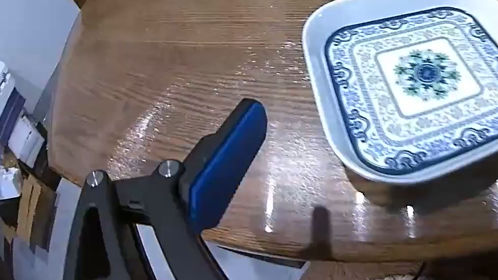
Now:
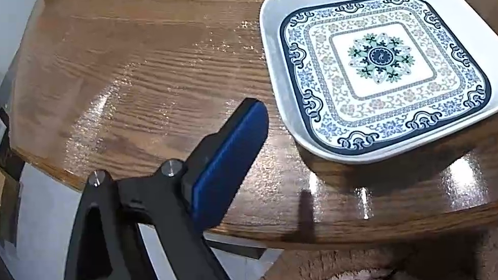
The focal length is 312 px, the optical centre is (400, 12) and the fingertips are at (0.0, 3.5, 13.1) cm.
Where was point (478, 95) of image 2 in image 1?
out of view
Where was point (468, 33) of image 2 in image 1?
out of view
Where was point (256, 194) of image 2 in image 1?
[302, 215]
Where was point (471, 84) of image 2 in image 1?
out of view
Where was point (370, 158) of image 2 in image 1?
[416, 177]
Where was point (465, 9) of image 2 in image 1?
out of view
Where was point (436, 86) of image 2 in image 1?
[483, 102]
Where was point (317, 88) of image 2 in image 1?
[364, 108]
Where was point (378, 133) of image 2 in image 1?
[425, 152]
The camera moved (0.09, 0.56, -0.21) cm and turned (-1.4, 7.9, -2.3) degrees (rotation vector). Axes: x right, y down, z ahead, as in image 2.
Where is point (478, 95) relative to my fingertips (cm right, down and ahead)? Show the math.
Same point in image 1: out of view, so can't triangulate
Depth by eye: about 17.9 cm
Right of the camera: about 4.7 cm
Down from the camera: about 5.0 cm
Offset = (right, down, depth) - fingertips = (4.7, 5.0, 17.9) - (0.0, 3.5, 13.1) = (4.7, 1.5, 4.8) cm
Between the fingers? no
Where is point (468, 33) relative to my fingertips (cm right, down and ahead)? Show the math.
Same point in image 1: out of view, so can't triangulate
Depth by eye: about 21.3 cm
Right of the camera = (x - centre x) * depth / focal length = (468 - 400) * 21.3 / 312 = 4.6 cm
Down from the camera = (y - centre y) * depth / focal length = (33 - 12) * 21.3 / 312 = 1.4 cm
Offset = (right, down, depth) - fingertips = (4.6, 1.4, 21.3) - (0.0, 3.5, 13.1) = (4.6, -2.1, 8.2) cm
Between the fingers? no
